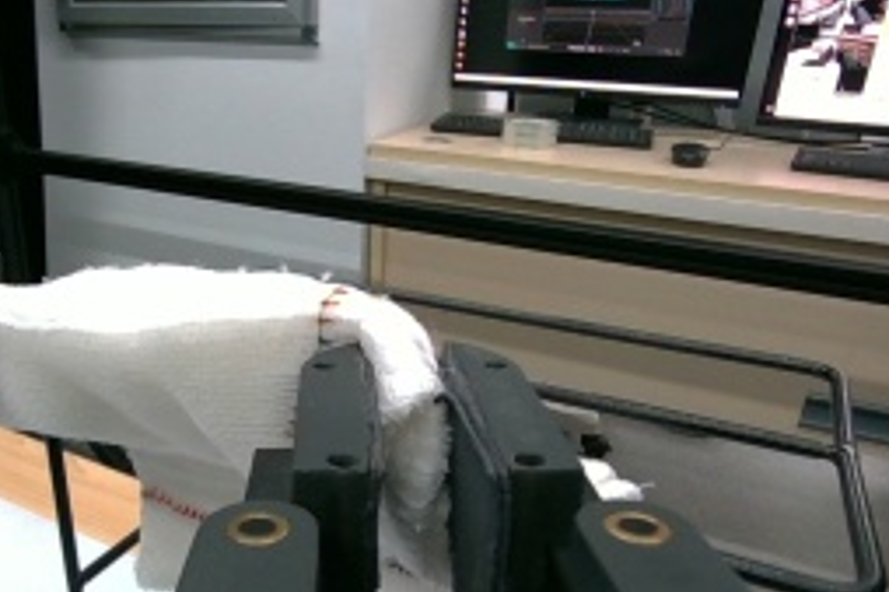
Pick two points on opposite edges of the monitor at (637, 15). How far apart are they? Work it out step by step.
True size ≈ 61.6 cm
Endpoints: (455, 7), (759, 21)
Apparent size = √((759 - 455)² + (21 - 7)²) = 304 px
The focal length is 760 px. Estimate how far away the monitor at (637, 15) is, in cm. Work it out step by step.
Depth = focal length · true size / apparent size = 760 · 61.6 / 304 = 154.0 cm
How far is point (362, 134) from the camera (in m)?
1.439
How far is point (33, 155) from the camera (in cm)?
146.9
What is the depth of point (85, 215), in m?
1.851
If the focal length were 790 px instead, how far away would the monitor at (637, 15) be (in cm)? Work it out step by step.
Depth = focal length · true size / apparent size = 790 · 61.6 / 304 = 160.1 cm
